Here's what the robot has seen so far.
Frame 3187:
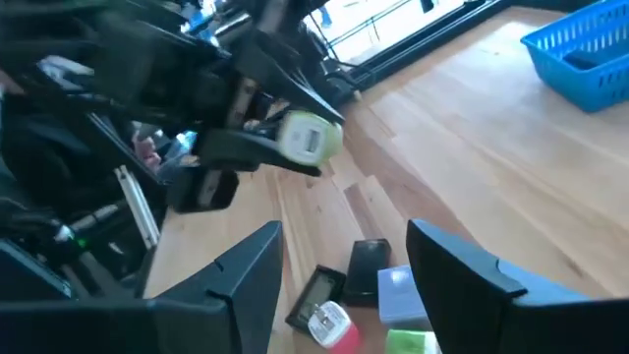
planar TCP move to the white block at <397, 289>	Right by 4.9 centimeters, down by 11.6 centimeters
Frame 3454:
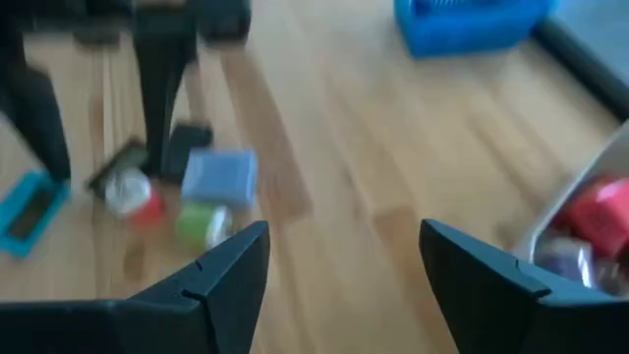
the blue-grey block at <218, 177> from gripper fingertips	18.5 centimeters
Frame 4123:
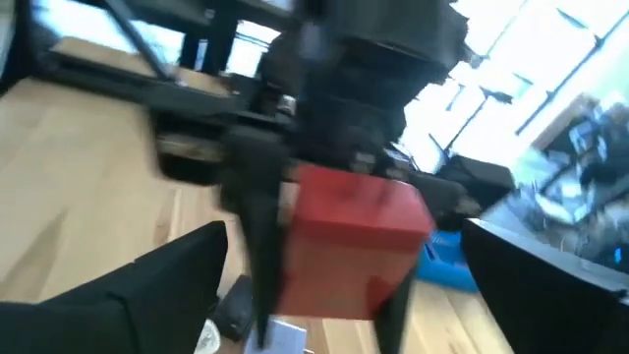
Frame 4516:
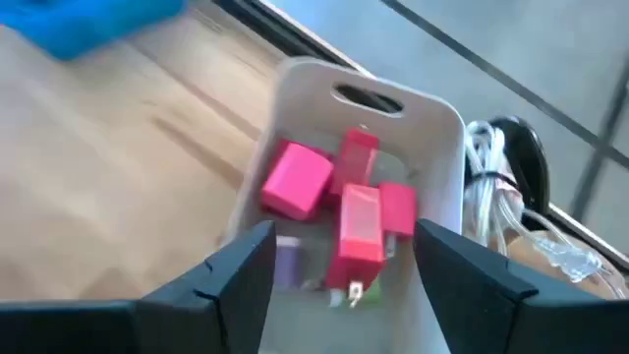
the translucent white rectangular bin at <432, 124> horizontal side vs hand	Right
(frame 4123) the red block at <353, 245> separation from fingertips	0.5 centimeters
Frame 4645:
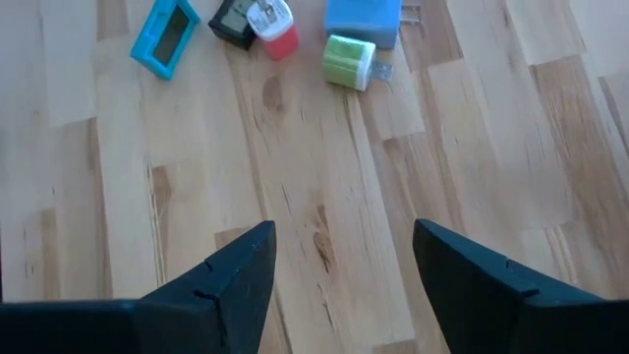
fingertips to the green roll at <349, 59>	15.7 centimeters
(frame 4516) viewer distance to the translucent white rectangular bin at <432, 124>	23.9 centimeters
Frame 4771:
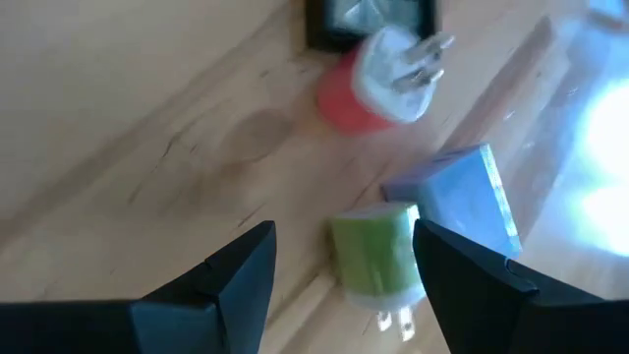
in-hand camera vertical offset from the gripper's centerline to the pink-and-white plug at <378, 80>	Up by 4.9 centimeters
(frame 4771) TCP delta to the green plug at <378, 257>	Right by 1.0 centimeters, down by 1.0 centimeters, back by 0.1 centimeters
